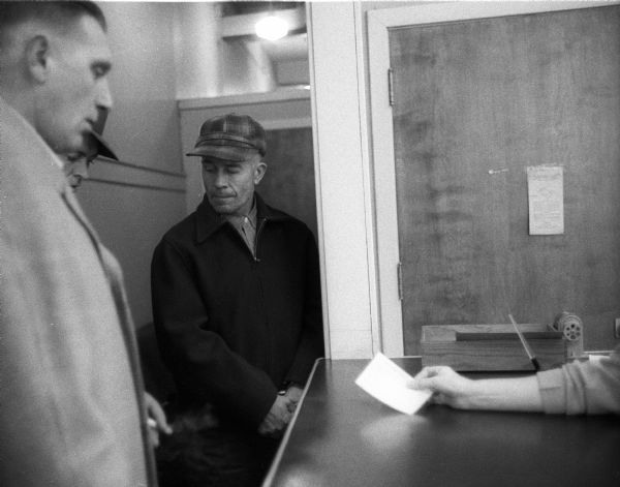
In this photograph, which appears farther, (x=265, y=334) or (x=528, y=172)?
(x=528, y=172)

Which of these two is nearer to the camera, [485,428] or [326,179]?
[485,428]

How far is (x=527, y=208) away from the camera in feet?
6.57

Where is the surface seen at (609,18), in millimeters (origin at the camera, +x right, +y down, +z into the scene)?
(1098, -827, 1908)

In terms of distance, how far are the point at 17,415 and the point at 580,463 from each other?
2.72 feet

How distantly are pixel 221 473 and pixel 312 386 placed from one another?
0.42 metres

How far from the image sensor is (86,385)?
625mm

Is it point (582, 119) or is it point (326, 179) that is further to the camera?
point (582, 119)

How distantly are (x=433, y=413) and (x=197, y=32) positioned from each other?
871 millimetres

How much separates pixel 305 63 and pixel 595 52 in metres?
1.25

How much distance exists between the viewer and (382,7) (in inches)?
82.6

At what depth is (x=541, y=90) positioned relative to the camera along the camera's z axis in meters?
1.97

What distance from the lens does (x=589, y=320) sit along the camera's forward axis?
2.00 m

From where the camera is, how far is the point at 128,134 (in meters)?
0.75

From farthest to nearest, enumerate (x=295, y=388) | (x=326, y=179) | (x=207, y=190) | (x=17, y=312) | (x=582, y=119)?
(x=582, y=119), (x=326, y=179), (x=295, y=388), (x=207, y=190), (x=17, y=312)

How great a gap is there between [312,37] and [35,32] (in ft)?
2.76

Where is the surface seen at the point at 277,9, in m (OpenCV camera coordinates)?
(-0.07, -0.51, 1.13)

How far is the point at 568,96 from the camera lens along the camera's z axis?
76.4 inches

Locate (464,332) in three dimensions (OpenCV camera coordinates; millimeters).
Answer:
(392, 226, 1320)

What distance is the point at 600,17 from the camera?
1.91m

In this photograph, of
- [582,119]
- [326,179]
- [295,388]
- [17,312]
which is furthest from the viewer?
[582,119]

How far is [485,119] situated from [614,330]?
3.10 feet

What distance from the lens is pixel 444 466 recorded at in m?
0.85
